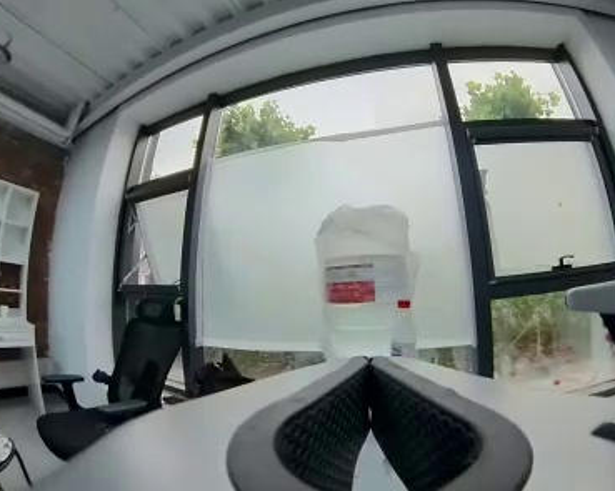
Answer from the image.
Looking through the camera, pixel (154,110) is about 1.99 metres away.
How much farther pixel (202,87) is than the jug @ (362,277) from the camera: 1.14 metres.
The estimated depth of pixel (329,175) from the camera is 1.42 metres.
